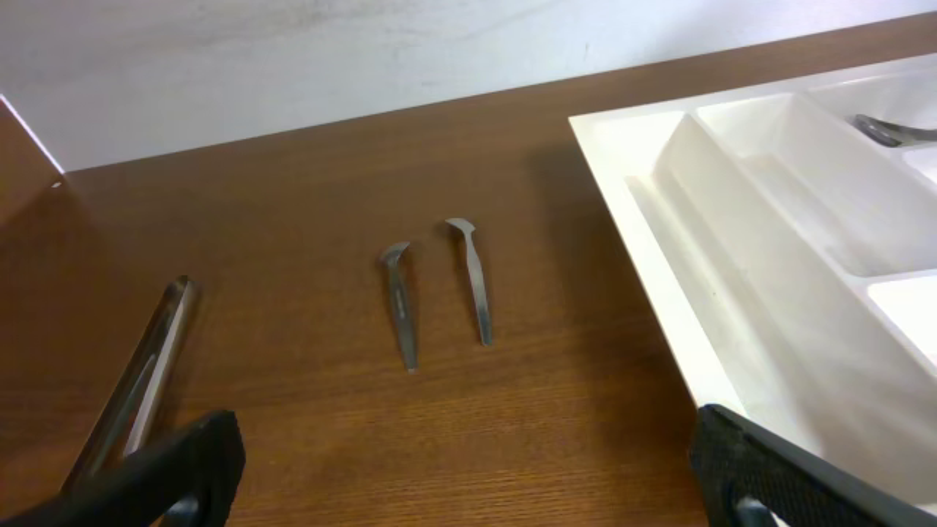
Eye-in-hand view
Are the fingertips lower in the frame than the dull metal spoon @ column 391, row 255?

yes

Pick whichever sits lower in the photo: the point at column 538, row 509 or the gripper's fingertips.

the point at column 538, row 509

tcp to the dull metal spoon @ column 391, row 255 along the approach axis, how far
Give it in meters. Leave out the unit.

0.269

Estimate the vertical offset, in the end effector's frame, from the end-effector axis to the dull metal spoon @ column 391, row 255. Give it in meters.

down 0.086

